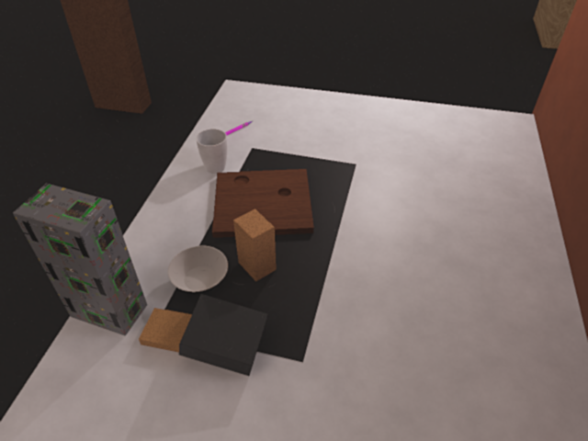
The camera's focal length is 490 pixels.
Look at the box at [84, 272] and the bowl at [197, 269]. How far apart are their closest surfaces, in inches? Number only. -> 1.6
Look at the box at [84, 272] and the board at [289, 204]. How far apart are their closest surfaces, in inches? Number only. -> 6.2
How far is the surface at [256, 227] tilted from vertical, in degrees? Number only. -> 90
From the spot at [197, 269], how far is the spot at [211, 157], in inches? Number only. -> 9.4
